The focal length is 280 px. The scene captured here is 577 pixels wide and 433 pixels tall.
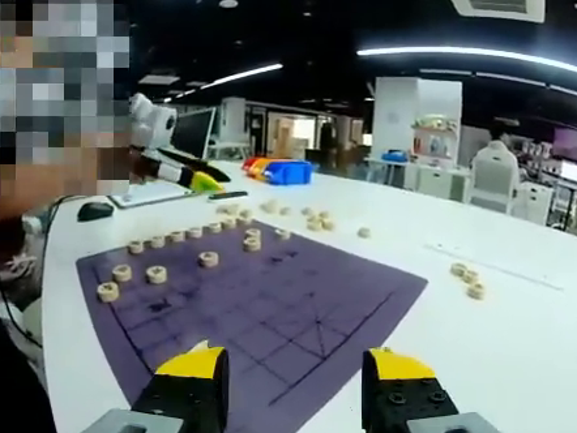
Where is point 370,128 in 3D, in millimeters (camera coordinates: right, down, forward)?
(1606, -1758, 5096)

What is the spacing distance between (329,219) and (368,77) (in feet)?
17.42

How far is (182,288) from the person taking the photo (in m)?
0.30

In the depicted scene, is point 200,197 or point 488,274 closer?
point 488,274

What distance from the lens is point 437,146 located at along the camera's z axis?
11.194 ft

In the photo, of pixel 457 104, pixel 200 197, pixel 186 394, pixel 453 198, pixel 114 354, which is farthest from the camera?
pixel 457 104

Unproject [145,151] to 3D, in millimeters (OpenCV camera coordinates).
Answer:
(-210, -96, 358)

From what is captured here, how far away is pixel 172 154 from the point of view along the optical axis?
39.8 centimetres

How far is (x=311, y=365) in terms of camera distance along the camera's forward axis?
0.20m

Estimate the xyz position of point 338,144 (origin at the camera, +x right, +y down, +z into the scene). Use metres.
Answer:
(0.989, -1.440, 5.261)

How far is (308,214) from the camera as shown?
640 millimetres

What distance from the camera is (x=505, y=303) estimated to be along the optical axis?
0.889ft

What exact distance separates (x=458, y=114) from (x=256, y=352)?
13.855ft

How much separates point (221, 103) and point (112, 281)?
18.839 feet

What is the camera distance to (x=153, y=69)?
14.568 ft

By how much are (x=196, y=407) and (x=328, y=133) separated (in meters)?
5.42

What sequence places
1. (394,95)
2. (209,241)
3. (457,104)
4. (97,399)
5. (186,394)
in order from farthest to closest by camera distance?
1. (394,95)
2. (457,104)
3. (209,241)
4. (97,399)
5. (186,394)

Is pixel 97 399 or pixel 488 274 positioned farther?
pixel 488 274

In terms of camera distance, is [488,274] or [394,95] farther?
[394,95]

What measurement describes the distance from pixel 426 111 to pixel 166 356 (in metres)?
4.37

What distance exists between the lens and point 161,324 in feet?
0.78

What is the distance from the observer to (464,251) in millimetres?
448

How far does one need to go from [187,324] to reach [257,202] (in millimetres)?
505
